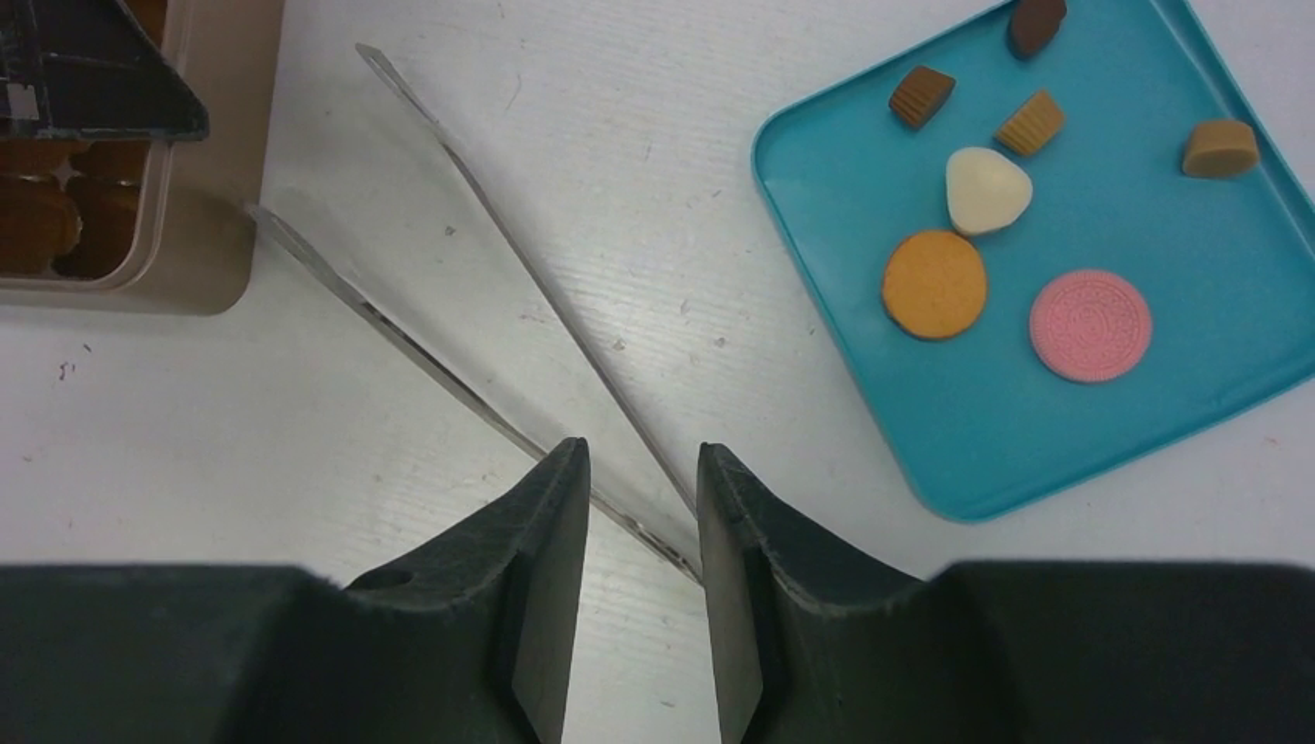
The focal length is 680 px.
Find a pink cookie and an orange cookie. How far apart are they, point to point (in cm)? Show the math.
Pink cookie: pixel (1089, 324), depth ~ 26.3 cm
Orange cookie: pixel (934, 285), depth ~ 26.8 cm
Difference in the image plane ~ 6.1 cm
Depth difference = 26.8 - 26.3 = 0.5 cm
Distance = sqrt(difference in the image plane**2 + depth difference**2) = sqrt(6.1**2 + 0.5**2) = 6.1 cm
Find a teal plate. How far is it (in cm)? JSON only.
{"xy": [1002, 433], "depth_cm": 26.9}
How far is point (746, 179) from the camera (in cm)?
29.2
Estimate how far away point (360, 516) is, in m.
0.296
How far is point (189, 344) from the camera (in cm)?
31.3
